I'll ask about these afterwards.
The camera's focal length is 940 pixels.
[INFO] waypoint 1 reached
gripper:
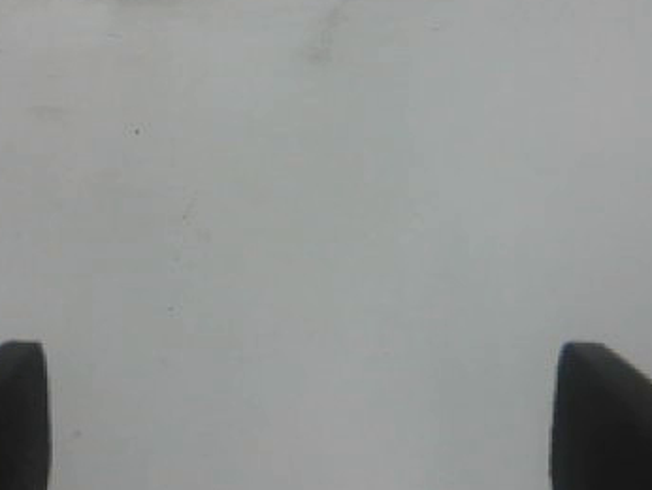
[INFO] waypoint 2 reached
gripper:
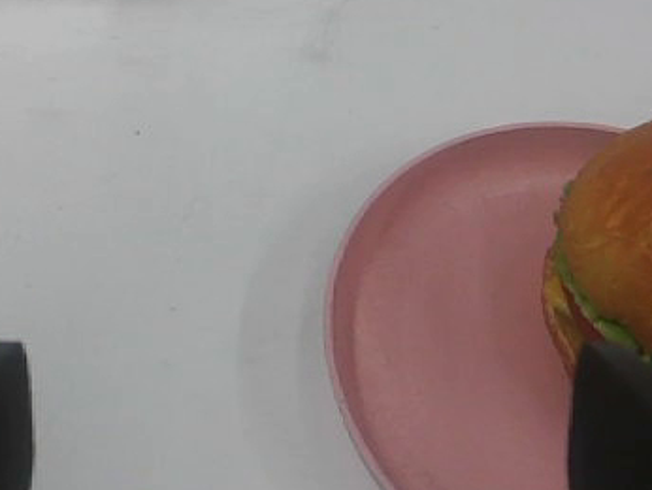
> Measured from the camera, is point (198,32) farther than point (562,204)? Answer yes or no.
Yes
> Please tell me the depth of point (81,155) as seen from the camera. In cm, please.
45.6 centimetres
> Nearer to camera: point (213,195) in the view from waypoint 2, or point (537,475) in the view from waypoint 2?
Point (537,475) in the view from waypoint 2
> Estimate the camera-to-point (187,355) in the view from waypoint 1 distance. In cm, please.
39.5 centimetres
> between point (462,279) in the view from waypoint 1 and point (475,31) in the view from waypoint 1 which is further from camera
Point (475,31) in the view from waypoint 1
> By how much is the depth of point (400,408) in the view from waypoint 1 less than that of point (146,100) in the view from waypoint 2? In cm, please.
9.6 centimetres
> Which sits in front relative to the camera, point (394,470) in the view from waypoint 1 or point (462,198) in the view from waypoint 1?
Point (394,470) in the view from waypoint 1
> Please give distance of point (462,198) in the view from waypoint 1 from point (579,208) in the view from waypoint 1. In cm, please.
5.3 centimetres
